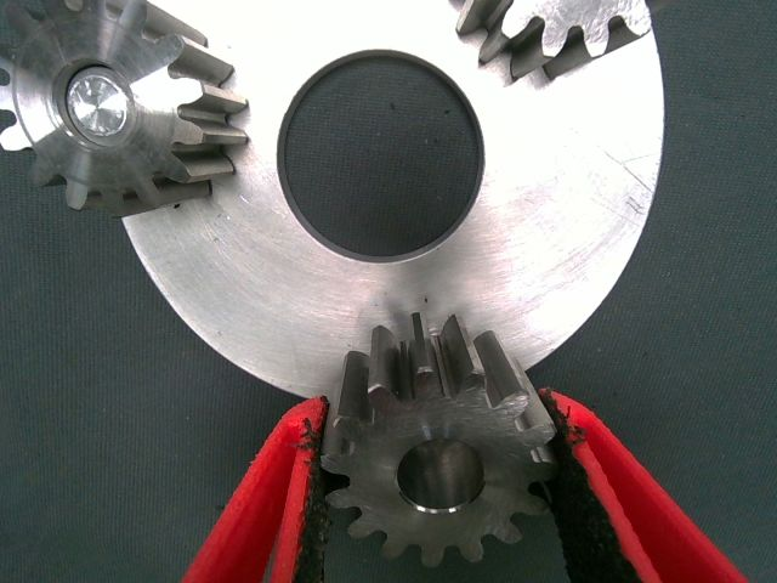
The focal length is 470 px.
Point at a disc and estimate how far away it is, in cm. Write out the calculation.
Position in the image: (546, 279)
Endpoints: (206, 198), (651, 198)
Apparent size = 651 − 206 = 445 px
True size ≈ 11.3 cm
Depth = focal length × true size / apparent size = 470 × 11.3 / 445 = 11.9 cm
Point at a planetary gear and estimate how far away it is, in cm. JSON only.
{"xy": [431, 462], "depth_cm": 8.4}
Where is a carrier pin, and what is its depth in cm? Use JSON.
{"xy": [97, 105], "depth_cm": 8.8}
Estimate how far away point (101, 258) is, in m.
0.127
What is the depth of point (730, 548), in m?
0.162
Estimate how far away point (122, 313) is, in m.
0.133
